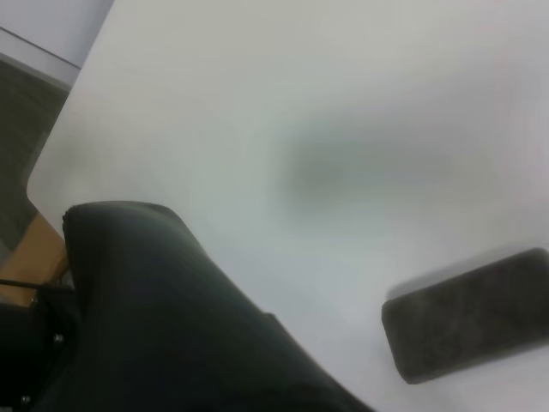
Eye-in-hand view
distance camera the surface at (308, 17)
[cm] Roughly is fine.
It's 50 centimetres away.

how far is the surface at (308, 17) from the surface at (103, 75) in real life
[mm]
I get 323 millimetres.

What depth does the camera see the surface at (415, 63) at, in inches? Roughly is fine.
Estimated at 17 inches.

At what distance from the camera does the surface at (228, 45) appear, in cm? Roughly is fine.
Depth: 56 centimetres.

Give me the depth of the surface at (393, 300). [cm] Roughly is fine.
Depth: 38 centimetres.

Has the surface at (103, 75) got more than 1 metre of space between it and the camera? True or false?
False.

